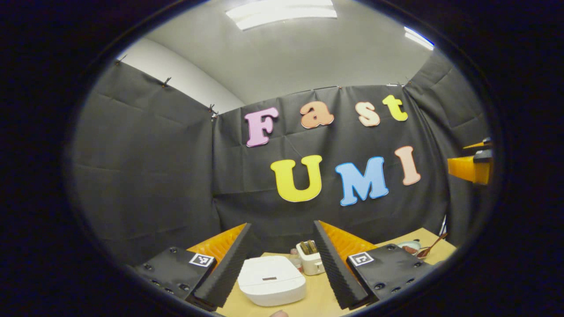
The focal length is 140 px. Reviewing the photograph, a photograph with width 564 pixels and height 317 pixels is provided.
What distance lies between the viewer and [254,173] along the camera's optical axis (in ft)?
3.400

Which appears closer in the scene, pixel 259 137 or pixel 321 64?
pixel 259 137

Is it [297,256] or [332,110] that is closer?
[297,256]

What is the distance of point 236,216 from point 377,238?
3.632 feet

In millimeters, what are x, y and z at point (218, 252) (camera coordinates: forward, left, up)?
(80, 50, -81)

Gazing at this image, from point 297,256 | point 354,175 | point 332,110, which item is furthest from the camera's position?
point 332,110

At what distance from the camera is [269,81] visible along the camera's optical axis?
232.8cm

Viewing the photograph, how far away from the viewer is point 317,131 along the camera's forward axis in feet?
3.263

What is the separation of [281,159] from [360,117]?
710mm

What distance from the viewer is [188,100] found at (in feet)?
3.094

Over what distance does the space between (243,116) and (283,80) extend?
1771mm

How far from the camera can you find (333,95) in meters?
1.019

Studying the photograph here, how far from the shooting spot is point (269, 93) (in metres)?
2.703

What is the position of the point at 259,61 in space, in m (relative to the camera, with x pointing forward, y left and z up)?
(1.799, 0.396, 1.901)

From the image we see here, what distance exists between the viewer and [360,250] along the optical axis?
0.075 metres

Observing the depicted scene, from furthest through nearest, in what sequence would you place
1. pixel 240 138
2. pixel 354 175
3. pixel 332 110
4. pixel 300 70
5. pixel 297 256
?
pixel 300 70 > pixel 240 138 > pixel 332 110 > pixel 354 175 > pixel 297 256

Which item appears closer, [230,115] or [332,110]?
[332,110]

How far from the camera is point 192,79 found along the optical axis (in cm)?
146.3

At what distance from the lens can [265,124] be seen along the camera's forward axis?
3.683 ft

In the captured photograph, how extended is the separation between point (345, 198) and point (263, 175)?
1.991ft

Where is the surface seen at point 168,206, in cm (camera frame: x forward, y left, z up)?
(61.0, 70.3, -32.1)

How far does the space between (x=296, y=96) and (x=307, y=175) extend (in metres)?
0.762

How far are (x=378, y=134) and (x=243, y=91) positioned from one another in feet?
8.772
